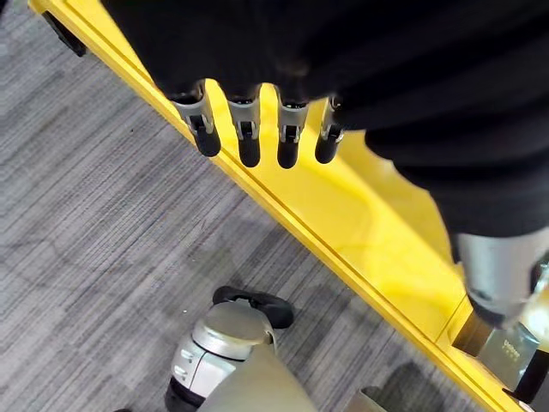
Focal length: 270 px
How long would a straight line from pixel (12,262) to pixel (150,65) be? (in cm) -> 66.0 cm.
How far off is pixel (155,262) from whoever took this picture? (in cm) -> 55.4 cm.
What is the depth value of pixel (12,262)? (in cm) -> 50.8 cm.
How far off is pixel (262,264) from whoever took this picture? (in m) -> 0.589 m.
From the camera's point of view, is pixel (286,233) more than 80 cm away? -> No.
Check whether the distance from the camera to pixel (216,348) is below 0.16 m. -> No.
